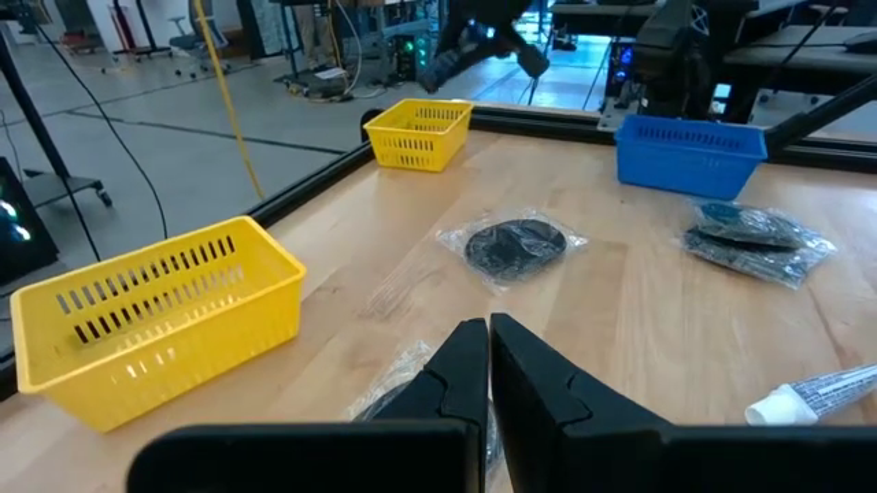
Query: How much do I need to move up or down, in my own frame, to center the gripper on the white tube? Answer in a sentence.
Result: The white tube is 0.097 metres down.
Query: After going 0.4 metres forward, am I still short of the yellow tray @ x=132, y=327?
Result: no
Query: Is the gripper going to be short of the white tube even after moving 0.04 metres in the direction it points?
Result: yes
